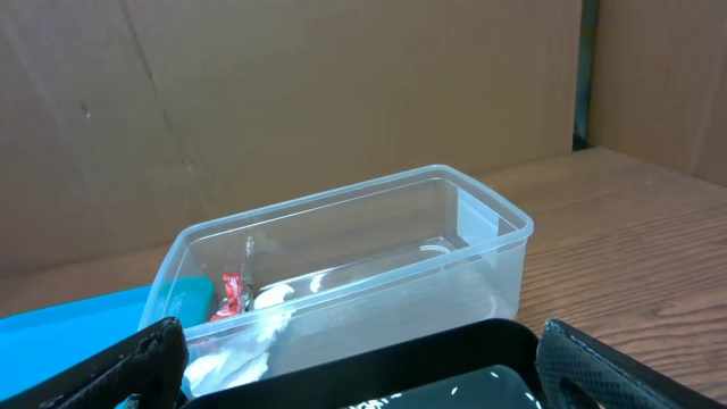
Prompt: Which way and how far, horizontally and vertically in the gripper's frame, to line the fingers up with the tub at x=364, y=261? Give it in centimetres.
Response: Right: 0.3 cm / down: 18.7 cm

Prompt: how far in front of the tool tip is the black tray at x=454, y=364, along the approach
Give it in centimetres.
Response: 13.8 cm

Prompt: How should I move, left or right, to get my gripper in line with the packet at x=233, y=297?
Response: Left

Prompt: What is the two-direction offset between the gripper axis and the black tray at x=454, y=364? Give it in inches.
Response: Right: 2.9 in / down: 6.4 in

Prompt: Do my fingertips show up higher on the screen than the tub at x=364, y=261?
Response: No

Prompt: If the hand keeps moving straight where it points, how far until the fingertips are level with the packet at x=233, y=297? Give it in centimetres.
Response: 22.6 cm

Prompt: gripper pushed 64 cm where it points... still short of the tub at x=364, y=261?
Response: No

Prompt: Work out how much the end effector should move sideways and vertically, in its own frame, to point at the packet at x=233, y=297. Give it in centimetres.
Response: Left: 13.0 cm / down: 17.0 cm

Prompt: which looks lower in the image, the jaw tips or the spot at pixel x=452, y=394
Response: The spot at pixel x=452, y=394

